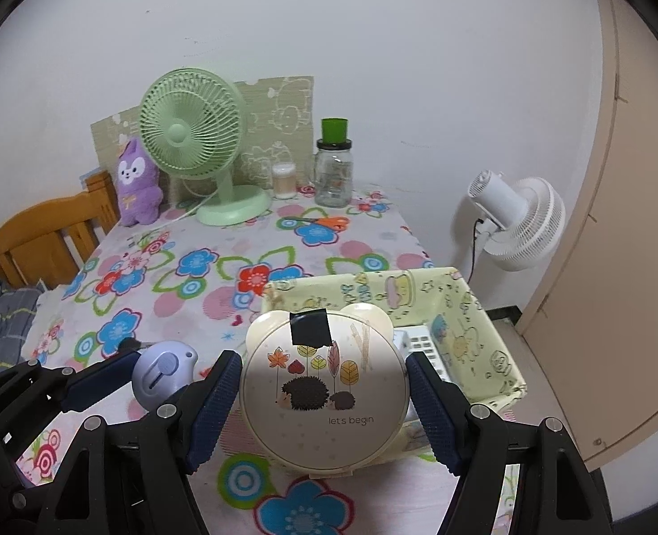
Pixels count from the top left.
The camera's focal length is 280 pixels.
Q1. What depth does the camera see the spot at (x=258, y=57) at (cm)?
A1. 47.2 cm

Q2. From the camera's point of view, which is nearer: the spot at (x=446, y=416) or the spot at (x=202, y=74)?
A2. the spot at (x=446, y=416)

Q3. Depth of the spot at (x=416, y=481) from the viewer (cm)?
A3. 18.4 cm

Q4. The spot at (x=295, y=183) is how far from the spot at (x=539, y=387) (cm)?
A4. 132.0 cm

